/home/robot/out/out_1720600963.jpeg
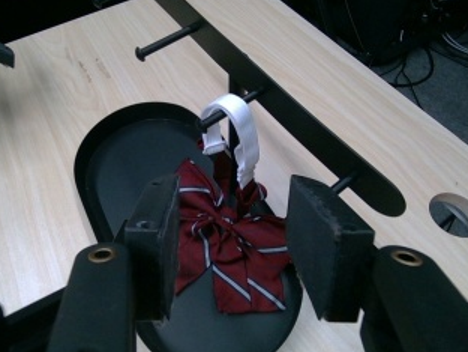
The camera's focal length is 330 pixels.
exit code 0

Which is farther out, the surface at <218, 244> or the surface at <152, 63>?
surface at <152, 63>
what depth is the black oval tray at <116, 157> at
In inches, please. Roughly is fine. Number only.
15
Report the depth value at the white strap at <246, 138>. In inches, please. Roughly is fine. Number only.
7
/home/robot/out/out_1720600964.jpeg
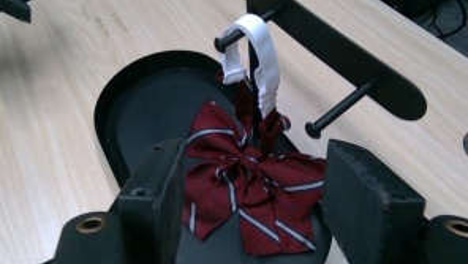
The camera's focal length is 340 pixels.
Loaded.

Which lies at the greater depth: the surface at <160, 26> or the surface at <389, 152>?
surface at <160, 26>
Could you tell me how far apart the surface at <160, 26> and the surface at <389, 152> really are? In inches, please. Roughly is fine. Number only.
13
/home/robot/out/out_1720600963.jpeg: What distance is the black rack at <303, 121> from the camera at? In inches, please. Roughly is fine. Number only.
7
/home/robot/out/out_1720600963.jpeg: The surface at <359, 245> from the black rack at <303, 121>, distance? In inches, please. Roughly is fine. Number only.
4
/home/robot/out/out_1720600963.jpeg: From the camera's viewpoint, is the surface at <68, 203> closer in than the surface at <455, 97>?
yes
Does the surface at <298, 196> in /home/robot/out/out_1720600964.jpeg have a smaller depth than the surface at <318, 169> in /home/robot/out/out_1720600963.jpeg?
yes
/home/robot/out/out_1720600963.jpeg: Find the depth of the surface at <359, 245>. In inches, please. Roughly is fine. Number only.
3
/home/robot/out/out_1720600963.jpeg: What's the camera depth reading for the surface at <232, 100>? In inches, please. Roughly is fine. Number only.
7
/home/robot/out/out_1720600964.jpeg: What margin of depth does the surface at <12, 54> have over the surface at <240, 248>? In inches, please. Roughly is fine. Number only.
7
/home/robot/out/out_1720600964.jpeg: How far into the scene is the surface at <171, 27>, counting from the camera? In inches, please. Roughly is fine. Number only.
18
